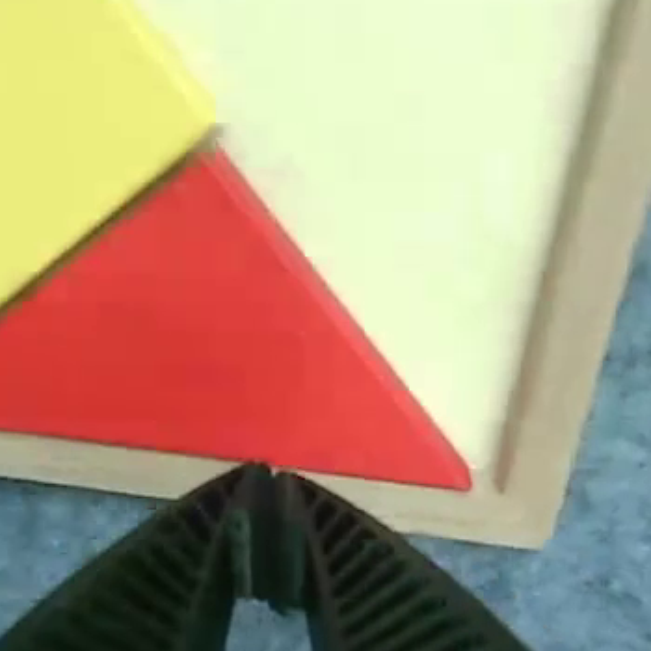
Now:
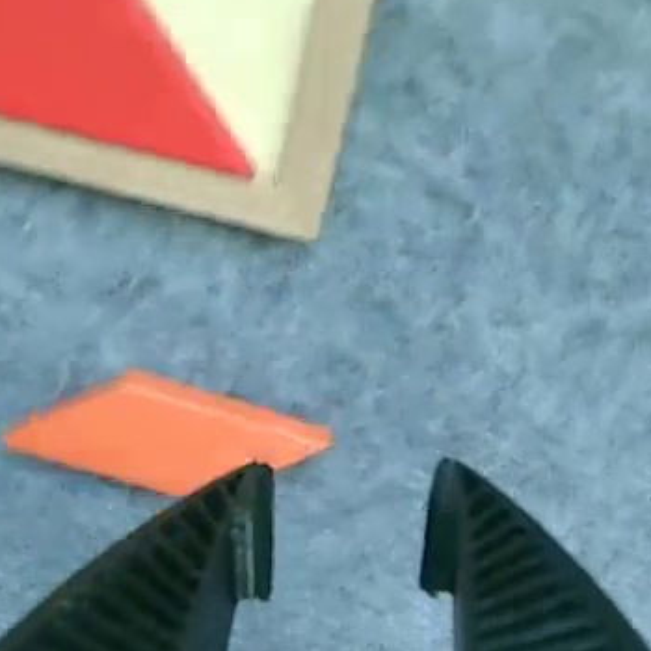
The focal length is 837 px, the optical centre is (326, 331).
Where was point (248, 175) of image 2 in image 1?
[464, 485]
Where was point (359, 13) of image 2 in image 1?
[597, 301]
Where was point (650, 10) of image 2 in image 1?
out of view
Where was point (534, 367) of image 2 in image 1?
out of view
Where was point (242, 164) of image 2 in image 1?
[461, 478]
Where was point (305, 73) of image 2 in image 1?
[530, 368]
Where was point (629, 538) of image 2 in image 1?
out of view
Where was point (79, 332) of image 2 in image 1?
out of view
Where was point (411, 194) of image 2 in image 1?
out of view
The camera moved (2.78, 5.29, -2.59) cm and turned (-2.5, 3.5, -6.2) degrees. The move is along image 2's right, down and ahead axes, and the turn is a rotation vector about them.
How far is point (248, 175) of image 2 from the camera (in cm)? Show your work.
Same point in image 1: (464, 485)
Lens distortion: small
Without the rotation = (464, 485) rotated by (2.5, -3.5, 6.2) degrees = (396, 458)
Parallax in y = 458 - 175 = 283 px
Pixels from centre = 458 - 331 = 127 px
Depth = (focal length * move down - pixels from centre * move ahead) / parallax = (837 * 5.29 - 127 * (-2.59)) / 283 = (4427.73 - (-328.93)) / 283 = 4756.66 / 283 = 16.8 cm
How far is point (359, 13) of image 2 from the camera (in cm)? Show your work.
Same point in image 1: (597, 301)
Lens distortion: small
Without the rotation = (597, 301) rotated by (2.5, -3.5, 6.2) degrees = (546, 292)
Parallax in y = 292 - 13 = 279 px
Pixels from centre = 292 - 331 = -39 px
Depth = (focal length * move down - pixels from centre * move ahead) / parallax = (837 * 5.29 - (-39) * (-2.59)) / 279 = (4427.73 - 101.01) / 279 = 4326.72 / 279 = 15.5 cm
